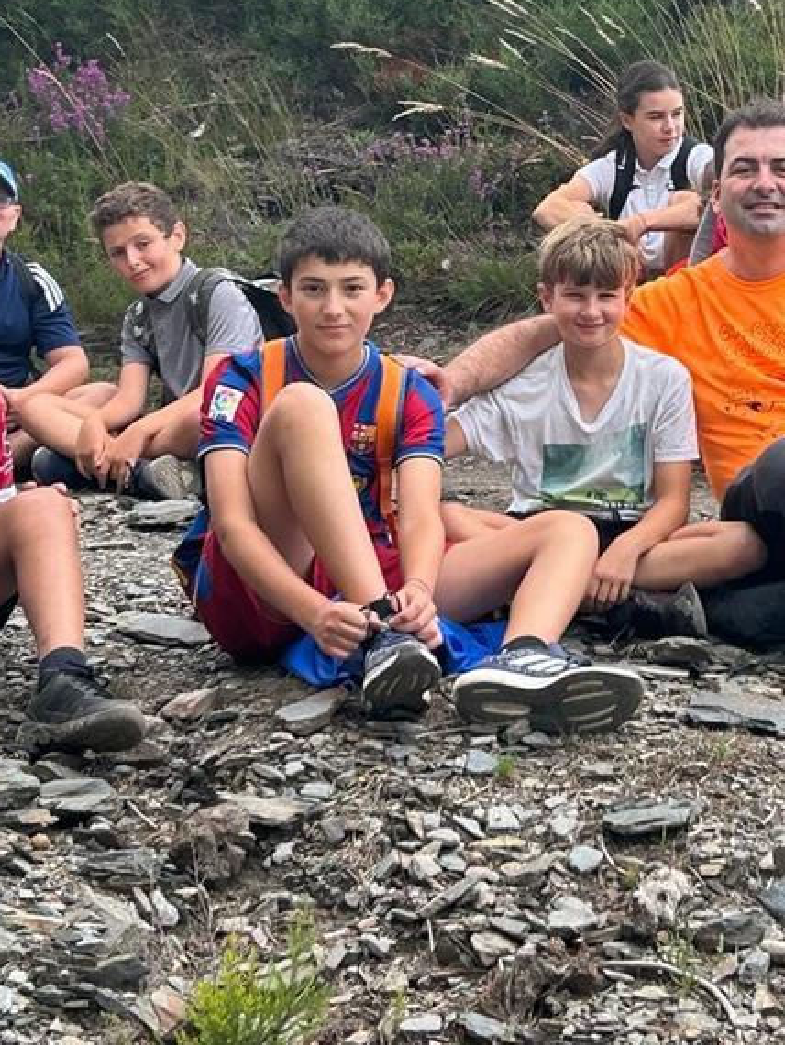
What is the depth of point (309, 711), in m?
4.66
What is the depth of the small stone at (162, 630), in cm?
549.2
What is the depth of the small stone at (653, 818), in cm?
419.1
